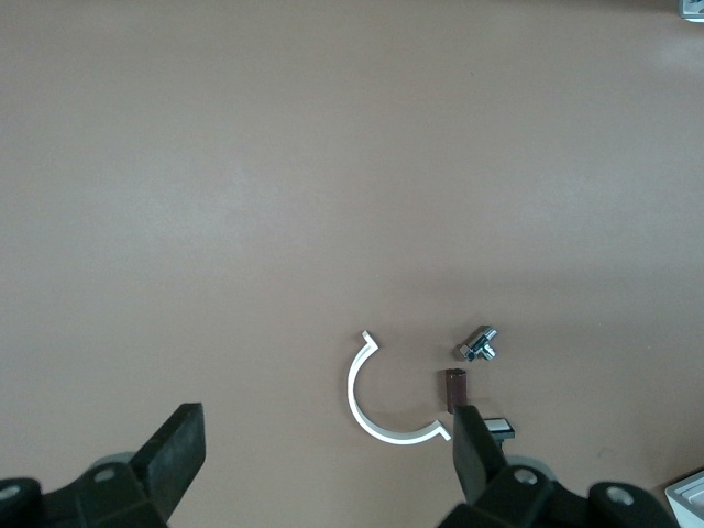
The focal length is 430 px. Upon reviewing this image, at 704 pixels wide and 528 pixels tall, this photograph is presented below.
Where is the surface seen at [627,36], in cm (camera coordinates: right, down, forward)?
(39.6, -33.8, 61.6)

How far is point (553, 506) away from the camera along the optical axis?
9.9 centimetres

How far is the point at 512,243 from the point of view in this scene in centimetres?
62.9

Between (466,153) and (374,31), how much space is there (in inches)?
8.60

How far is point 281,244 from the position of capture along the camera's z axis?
2.031 feet

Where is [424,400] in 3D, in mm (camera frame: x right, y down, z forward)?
(103, 198, 639)

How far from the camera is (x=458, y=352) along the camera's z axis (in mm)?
636

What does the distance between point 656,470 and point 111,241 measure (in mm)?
893

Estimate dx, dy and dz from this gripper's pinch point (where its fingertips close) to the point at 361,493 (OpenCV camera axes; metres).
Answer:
(0.019, 0.280, 0.481)

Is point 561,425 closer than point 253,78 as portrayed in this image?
No

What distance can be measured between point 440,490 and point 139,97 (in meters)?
0.73

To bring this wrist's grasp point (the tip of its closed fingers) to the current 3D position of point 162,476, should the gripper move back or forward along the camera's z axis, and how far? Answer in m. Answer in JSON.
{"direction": "back", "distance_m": 0.045}

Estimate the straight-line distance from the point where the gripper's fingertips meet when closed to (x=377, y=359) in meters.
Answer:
0.48

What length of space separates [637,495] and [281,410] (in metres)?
0.59

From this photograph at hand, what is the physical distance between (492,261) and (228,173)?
40.5 centimetres

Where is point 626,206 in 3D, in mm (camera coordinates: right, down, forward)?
(404, -93, 631)

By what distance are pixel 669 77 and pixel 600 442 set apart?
0.56m

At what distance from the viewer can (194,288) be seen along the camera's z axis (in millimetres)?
619

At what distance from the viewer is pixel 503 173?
0.62 meters

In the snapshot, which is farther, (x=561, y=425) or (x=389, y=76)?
(x=561, y=425)

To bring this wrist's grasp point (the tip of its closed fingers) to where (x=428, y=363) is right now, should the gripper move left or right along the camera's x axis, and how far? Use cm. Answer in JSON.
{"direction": "right", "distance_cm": 11.9}

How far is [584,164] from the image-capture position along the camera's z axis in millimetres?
625

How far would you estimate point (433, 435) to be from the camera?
0.62 meters

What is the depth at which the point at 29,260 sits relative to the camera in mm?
610
